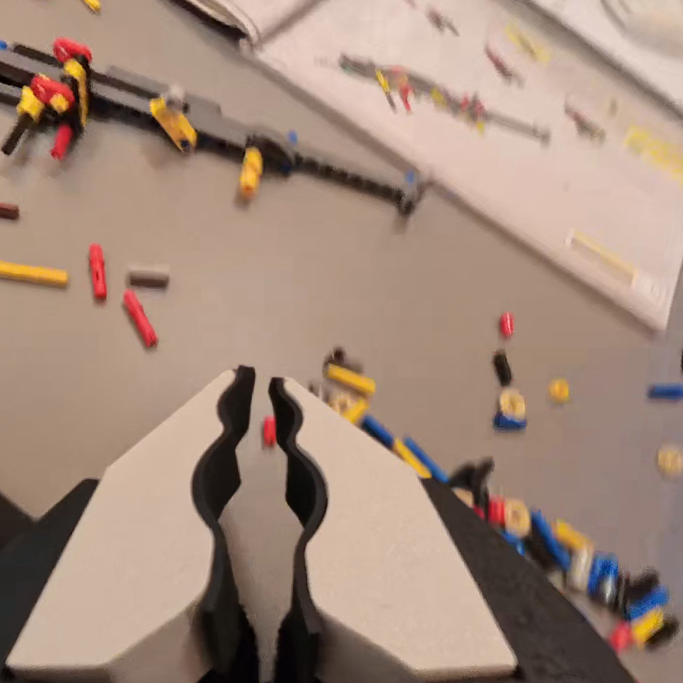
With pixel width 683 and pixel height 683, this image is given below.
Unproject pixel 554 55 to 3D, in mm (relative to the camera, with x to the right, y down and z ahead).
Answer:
(137, -184, 418)

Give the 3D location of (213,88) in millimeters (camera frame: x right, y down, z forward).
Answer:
(-69, -123, 281)

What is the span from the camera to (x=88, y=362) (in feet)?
0.584

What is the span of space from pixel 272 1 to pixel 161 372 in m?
0.230

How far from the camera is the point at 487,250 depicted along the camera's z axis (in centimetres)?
29.3

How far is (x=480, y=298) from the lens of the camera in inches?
10.72

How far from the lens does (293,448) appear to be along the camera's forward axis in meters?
0.103

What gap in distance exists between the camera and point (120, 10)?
0.938 ft

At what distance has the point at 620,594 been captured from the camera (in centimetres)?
20.4

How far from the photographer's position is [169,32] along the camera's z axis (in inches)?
11.42

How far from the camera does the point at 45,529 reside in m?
0.073

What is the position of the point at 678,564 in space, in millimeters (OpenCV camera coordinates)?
(144, 101, 231)

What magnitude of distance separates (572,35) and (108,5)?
333mm

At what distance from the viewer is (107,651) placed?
0.055 meters
